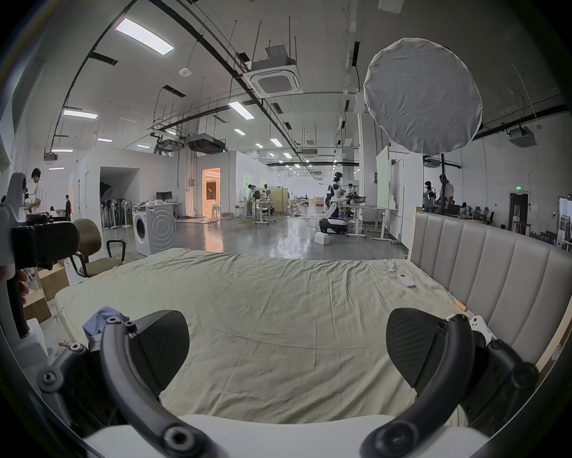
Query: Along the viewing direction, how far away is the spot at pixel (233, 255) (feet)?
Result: 4.1 feet.
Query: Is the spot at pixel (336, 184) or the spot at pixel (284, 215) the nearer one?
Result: The spot at pixel (336, 184).
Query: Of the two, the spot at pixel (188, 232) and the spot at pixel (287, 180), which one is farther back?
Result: The spot at pixel (287, 180).
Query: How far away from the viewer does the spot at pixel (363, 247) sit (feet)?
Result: 10.3 feet.
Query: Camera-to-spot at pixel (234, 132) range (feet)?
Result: 24.1 feet.
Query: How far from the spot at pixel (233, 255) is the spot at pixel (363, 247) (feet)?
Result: 8.7 feet.
